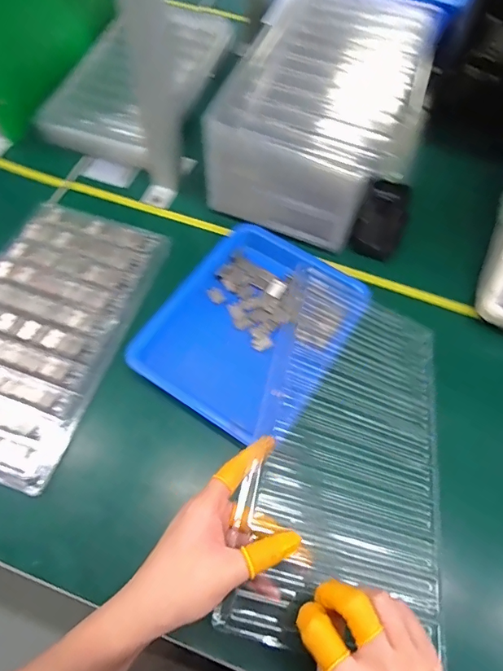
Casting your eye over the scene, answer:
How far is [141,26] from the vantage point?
0.412 m

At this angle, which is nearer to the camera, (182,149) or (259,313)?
(259,313)

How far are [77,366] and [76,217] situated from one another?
0.192 m

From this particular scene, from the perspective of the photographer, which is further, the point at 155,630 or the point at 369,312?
the point at 369,312

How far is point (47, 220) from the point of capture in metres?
0.516

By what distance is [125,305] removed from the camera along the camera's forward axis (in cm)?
48.3

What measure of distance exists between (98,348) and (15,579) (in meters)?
0.882

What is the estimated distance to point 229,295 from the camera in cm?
49.9

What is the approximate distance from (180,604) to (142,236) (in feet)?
1.214

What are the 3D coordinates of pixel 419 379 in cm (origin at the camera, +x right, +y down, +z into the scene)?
(16.2, 4.3, 43.9)

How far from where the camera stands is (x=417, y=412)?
1.385ft

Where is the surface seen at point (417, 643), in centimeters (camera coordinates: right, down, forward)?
(10.0, 18.6, 27.6)

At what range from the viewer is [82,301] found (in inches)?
18.77

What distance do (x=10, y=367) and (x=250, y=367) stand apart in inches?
9.19

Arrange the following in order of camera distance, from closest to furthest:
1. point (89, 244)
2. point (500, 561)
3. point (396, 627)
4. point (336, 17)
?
point (396, 627) < point (500, 561) < point (89, 244) < point (336, 17)

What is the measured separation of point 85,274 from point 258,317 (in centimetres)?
19.2

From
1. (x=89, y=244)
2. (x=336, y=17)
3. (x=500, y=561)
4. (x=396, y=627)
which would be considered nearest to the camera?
(x=396, y=627)

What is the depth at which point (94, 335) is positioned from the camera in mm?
464

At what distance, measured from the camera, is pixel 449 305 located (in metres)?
0.507

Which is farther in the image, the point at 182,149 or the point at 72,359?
the point at 182,149

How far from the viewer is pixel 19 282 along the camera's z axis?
0.482m

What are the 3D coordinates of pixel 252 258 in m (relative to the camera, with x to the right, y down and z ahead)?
(0.001, -0.086, 0.508)

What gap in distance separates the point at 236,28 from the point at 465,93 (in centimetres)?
36.0
